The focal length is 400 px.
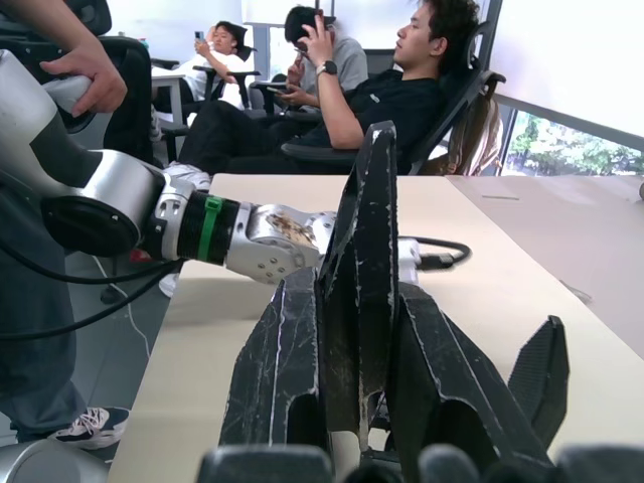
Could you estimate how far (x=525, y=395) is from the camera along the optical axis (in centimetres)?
15.0

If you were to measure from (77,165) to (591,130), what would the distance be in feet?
3.478

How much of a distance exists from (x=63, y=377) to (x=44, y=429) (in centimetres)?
11.8

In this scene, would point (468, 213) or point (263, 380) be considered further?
point (468, 213)

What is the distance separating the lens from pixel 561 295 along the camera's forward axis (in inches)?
14.96

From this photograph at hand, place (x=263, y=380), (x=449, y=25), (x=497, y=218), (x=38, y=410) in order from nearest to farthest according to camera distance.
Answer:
1. (x=263, y=380)
2. (x=497, y=218)
3. (x=38, y=410)
4. (x=449, y=25)

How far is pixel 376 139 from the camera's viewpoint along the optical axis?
0.231ft

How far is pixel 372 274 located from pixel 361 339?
0.012 m

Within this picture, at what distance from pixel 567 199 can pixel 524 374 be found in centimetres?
56.5

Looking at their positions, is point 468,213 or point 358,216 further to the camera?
point 468,213

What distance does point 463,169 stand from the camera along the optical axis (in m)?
1.244

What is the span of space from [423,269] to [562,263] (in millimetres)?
175

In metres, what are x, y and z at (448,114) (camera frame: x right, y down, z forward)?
(0.357, -0.356, 1.118)

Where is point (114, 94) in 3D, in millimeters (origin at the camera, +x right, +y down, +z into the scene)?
(-329, -230, 618)

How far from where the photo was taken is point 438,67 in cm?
112.2

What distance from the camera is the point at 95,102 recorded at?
0.600 metres

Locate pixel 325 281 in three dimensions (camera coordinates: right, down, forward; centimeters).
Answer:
(0.1, 0.9, 8.1)

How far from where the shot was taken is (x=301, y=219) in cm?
32.0

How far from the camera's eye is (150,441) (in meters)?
0.239

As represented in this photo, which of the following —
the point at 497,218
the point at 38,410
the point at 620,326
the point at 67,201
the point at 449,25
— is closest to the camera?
the point at 67,201

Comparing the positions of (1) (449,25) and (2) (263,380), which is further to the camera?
(1) (449,25)

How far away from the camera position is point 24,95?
0.783 ft
